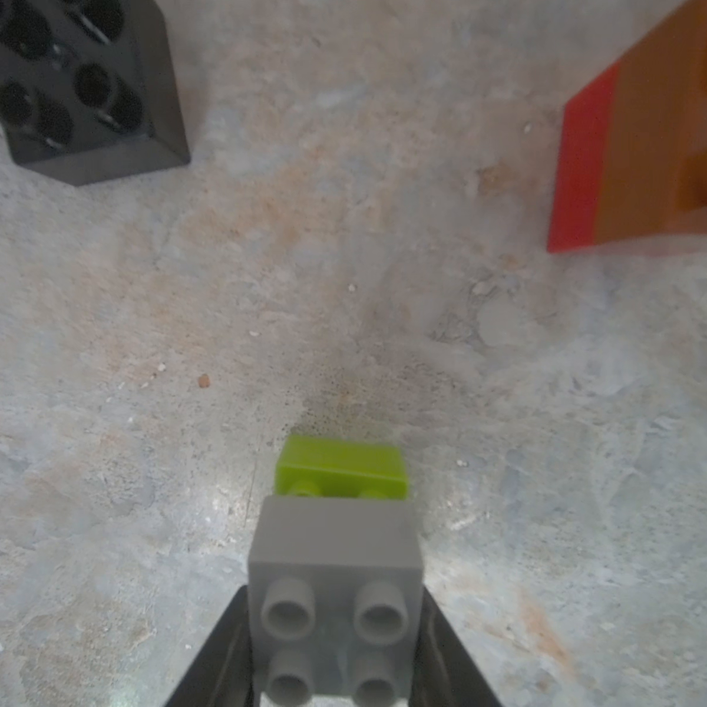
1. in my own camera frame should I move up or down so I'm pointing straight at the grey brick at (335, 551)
Up.
